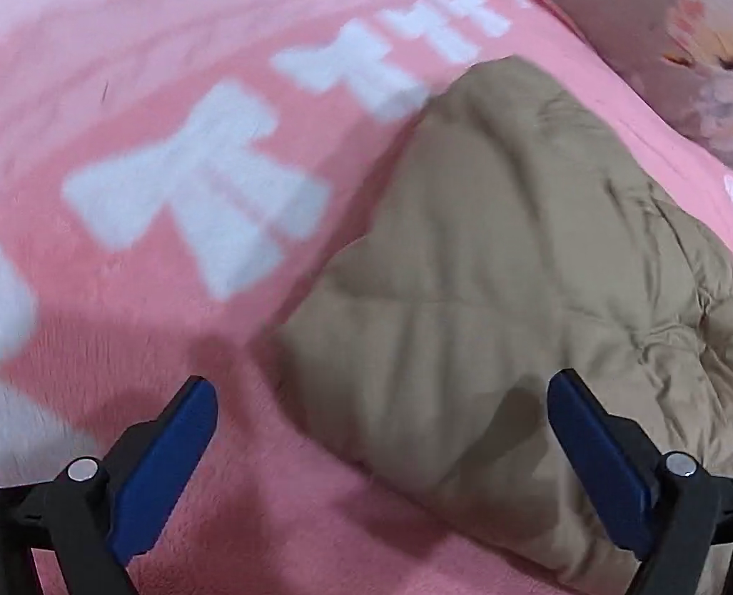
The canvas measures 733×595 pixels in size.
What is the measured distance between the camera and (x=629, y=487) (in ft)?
0.22

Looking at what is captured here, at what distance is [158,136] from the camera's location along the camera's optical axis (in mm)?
172

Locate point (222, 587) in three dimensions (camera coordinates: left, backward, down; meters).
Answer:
(0.043, -0.106, 0.089)

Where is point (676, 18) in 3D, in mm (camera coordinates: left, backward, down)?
(-478, -440, -413)

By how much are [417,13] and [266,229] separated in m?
0.33

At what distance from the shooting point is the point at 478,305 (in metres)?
0.14

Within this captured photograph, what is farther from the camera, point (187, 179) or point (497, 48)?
point (497, 48)

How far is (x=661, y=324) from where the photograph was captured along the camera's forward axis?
181 mm

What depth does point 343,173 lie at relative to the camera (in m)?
0.21

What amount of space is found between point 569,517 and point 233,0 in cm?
35.3

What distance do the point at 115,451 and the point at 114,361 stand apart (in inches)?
2.26

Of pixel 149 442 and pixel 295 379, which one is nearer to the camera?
pixel 149 442

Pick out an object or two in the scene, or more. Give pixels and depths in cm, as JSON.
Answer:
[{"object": "blanket", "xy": [93, 1], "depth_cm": 19.5}]

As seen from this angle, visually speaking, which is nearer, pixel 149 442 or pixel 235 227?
pixel 149 442

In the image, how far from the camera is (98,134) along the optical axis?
0.16 metres

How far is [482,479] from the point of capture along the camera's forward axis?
0.398 feet

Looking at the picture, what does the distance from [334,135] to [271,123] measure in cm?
3.5

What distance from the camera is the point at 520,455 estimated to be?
12.0 centimetres
